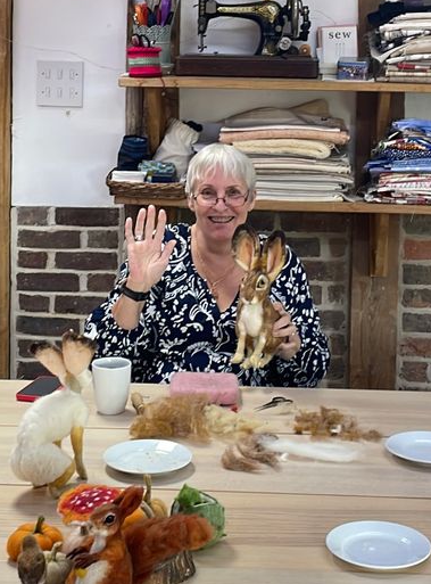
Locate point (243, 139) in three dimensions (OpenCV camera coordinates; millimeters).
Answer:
(87, -466, 2899)

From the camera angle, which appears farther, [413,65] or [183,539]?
[413,65]

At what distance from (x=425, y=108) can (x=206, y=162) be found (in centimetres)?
108

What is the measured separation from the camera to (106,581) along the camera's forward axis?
3.72 feet

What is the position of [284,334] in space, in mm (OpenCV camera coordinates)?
(158, 96, 2172)

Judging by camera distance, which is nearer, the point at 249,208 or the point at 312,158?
the point at 249,208

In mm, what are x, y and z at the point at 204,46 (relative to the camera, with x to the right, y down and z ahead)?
(-37, -796, 3064)

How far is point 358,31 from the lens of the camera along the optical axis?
307cm

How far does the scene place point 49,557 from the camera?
47.9 inches

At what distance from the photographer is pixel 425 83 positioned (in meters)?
2.84

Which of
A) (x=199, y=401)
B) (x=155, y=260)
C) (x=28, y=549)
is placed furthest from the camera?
(x=155, y=260)

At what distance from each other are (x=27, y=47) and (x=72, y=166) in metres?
0.42

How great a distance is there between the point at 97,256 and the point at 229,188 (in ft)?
3.21

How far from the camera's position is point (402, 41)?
282 centimetres

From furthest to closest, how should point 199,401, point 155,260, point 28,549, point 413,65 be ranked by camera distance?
point 413,65, point 155,260, point 199,401, point 28,549

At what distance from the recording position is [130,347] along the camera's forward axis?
239 centimetres

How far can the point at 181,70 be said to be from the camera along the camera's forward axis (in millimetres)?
2868

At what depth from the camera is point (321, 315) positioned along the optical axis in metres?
3.24

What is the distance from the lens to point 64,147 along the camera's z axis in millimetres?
3214

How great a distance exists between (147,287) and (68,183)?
1058mm

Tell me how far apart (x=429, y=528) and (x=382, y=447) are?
13.5 inches

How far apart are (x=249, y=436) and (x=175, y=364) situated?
65cm

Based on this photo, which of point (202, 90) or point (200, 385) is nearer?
point (200, 385)
